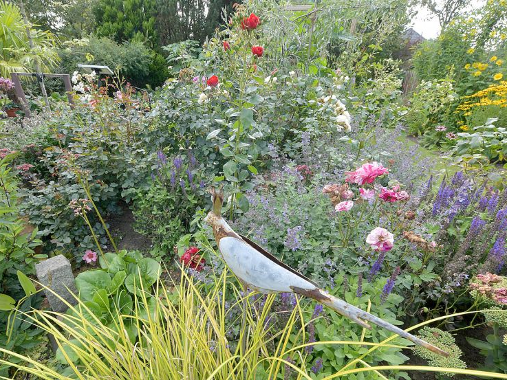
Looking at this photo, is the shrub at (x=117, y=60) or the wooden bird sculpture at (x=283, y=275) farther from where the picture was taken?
shrub
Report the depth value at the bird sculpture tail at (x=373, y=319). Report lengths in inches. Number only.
20.3
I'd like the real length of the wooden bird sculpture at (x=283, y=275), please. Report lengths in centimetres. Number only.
47.8
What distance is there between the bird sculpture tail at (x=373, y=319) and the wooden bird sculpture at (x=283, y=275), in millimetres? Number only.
152
